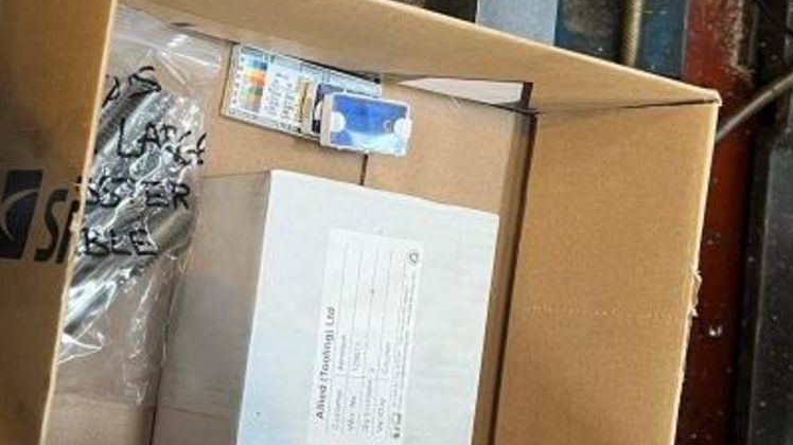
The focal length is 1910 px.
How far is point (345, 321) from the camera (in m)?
0.810
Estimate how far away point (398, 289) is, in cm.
82.4
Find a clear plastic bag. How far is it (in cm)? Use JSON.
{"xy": [140, 209], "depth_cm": 85.1}
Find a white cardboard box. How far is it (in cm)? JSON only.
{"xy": [327, 342], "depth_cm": 80.6}
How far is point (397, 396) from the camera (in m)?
0.822
